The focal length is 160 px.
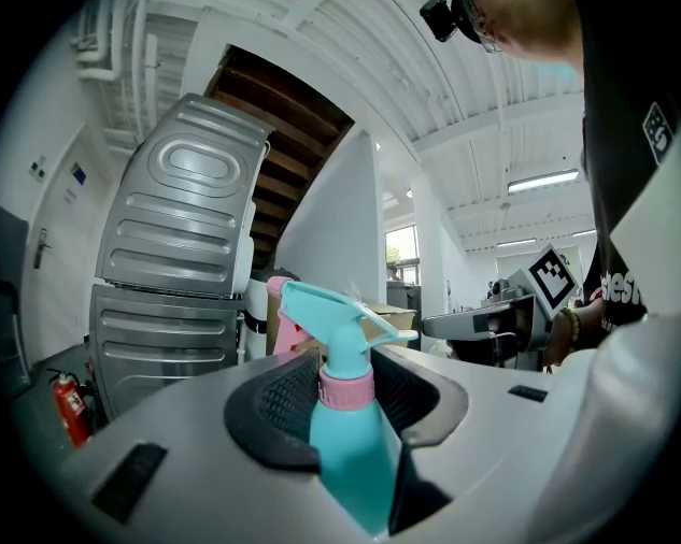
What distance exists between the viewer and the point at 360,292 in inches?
44.11

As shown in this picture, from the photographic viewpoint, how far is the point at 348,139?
1364 mm

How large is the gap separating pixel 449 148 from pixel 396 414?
251.6 centimetres

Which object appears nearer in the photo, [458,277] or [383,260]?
[383,260]

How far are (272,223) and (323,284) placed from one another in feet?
3.625

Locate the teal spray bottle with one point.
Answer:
(343, 428)

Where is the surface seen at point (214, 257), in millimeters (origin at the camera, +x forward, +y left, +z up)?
(460, 418, 47)

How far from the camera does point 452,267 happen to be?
4.340 metres

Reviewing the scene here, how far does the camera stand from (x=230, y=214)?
503mm

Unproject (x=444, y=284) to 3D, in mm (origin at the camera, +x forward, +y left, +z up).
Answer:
(1499, -1072, -129)

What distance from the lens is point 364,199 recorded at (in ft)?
3.973

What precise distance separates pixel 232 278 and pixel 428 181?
7.295 feet

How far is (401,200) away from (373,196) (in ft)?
5.593

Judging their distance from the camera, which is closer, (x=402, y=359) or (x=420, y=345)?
(x=402, y=359)

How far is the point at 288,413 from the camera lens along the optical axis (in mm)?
69

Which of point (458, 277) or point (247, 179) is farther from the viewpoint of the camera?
point (458, 277)

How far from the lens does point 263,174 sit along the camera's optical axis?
140.1 cm

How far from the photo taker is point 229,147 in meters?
0.481
